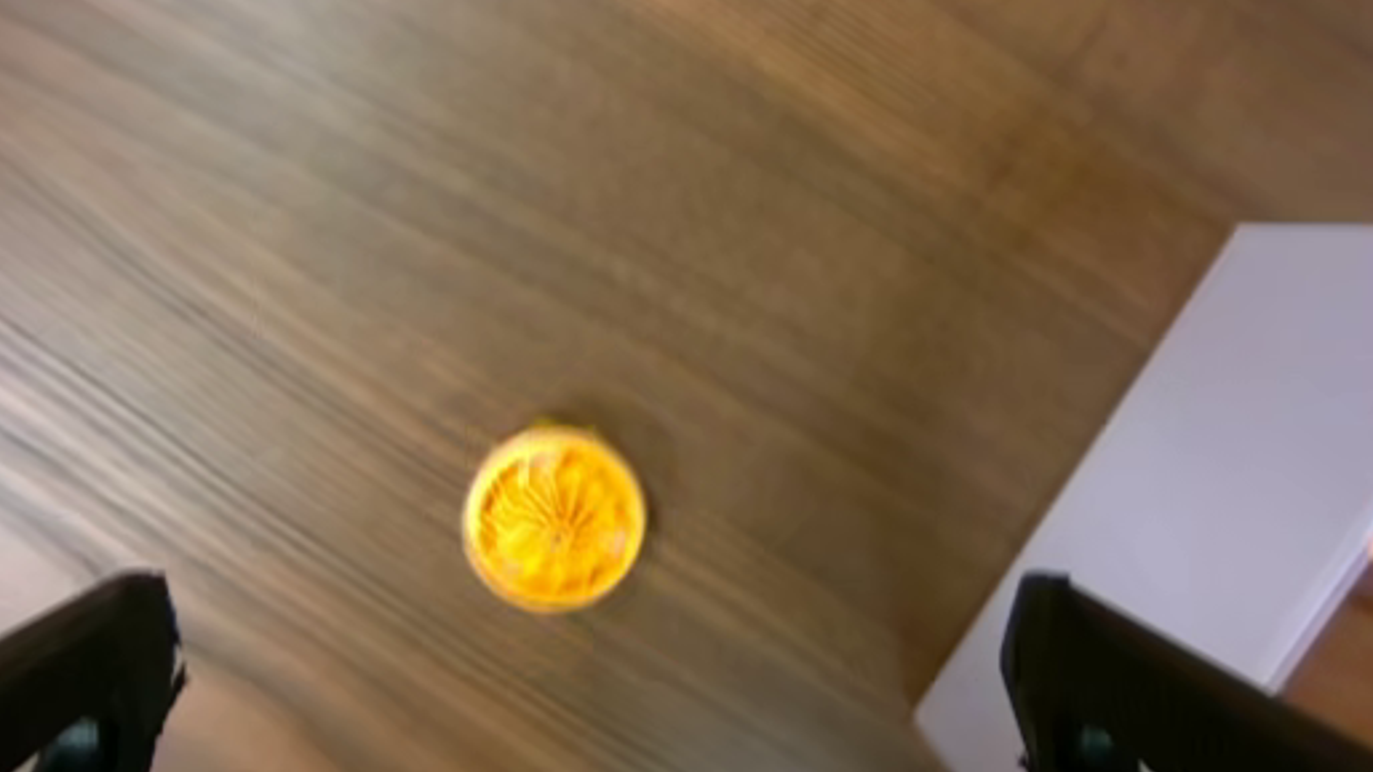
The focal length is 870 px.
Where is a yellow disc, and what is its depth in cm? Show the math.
Position in the image: (554, 511)
Endpoints: (488, 584), (616, 455)
Span in the image = √((616 − 488)² + (584 − 455)²) = 182 px
Actual span ≈ 5.2 cm
Distance from the camera = focal length × actual span / span in the image = 870 × 5.2 / 182 = 24.9 cm
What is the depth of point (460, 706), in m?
0.274
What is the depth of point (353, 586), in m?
0.268
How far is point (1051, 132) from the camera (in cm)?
26.6
